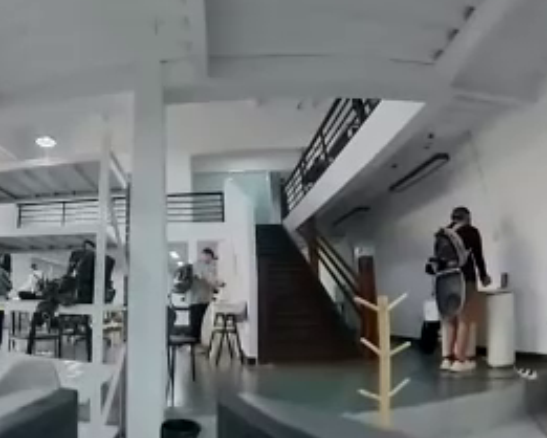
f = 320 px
Depth estimate for the spot at (187,28), please. Measure in m. Reply in plain English.
2.15 meters or so.
How far away does the spot at (187,392) sit from the point where this was shot? Measure in m. Reply in plain English.
2.56 meters from the camera.
In this image, which is closer: the spot at (195,3) or the spot at (424,97)? Reply in plain English.
Closer: the spot at (195,3)
please estimate depth for the spot at (80,174)
Measure in m. Reply in plain English.
Depth: 1.78 meters.
Please tell me the depth of the spot at (208,42) as seen from the camera. Measure in m. Reply in plain English.
About 2.33 meters.
Depth of the spot at (267,359) from the viewer? Measure in m. Reply in plain English.
4.01 meters or so.
what is distance between the spot at (187,392) and the spot at (267,359)
Measure in m. Reply in plain English.
About 1.62 meters.
